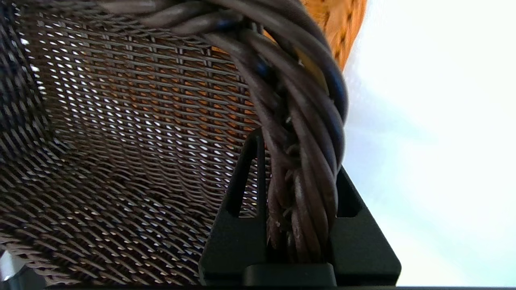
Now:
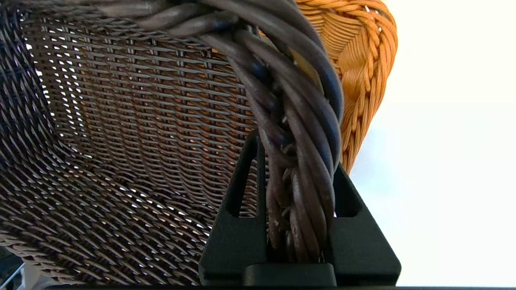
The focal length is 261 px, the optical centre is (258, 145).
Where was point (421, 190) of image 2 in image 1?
[398, 126]
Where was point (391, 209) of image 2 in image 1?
[372, 145]
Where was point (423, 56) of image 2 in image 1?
[400, 0]
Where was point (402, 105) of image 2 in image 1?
[381, 47]
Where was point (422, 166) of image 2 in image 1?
[399, 104]
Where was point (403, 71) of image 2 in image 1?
[382, 14]
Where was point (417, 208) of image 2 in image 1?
[394, 143]
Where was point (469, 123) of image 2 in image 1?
[439, 60]
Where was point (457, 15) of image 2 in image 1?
out of view
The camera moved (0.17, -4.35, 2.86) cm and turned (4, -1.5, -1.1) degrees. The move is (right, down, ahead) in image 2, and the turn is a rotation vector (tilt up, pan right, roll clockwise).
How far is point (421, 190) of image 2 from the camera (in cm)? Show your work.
Same point in image 1: (398, 126)
Lens distortion: small
Without the rotation = (398, 126) rotated by (-4, 1.5, 1.1) degrees = (407, 147)
Parallax in y = 147 - 190 = -43 px
Pixels from centre = 147 - 145 = 2 px
Depth = (focal length × move down - pixels from centre × move ahead) / parallax = (261 × (-4.35) - 2 × 2.86) / (-43) = (-1135.35 - 5.72) / (-43) = -1141.07 / (-43) = 26.5 cm
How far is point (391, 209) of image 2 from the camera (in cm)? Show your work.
Same point in image 1: (372, 145)
Lens distortion: small
Without the rotation = (372, 145) rotated by (-4, 1.5, 1.1) degrees = (380, 166)
Parallax in y = 166 - 209 = -43 px
Pixels from centre = 166 - 145 = 21 px
Depth = (focal length × move down - pixels from centre × move ahead) / parallax = (261 × (-4.35) - 21 × 2.86) / (-43) = (-1135.35 - 60.06) / (-43) = -1195.41 / (-43) = 27.8 cm
